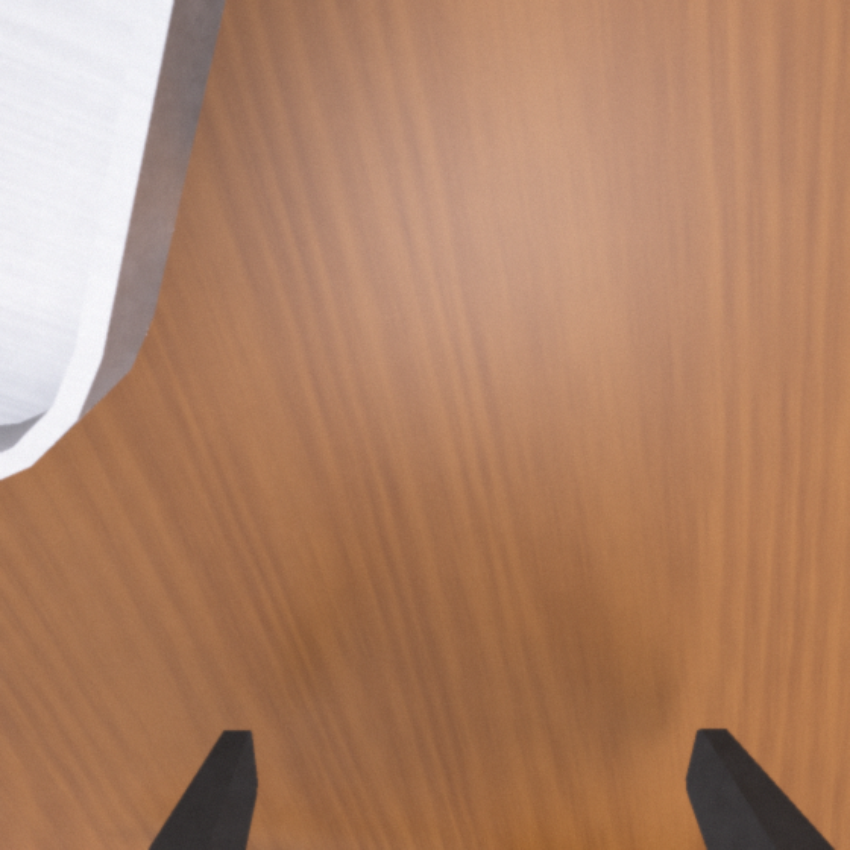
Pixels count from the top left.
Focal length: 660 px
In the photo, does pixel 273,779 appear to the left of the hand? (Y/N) Y
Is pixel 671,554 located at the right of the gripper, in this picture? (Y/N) Y
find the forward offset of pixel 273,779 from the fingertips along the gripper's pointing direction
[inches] Around 0.3 inches forward.
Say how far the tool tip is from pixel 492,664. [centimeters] Distance is 1.4 centimeters.
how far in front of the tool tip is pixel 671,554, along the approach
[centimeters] 0.7 centimeters more.
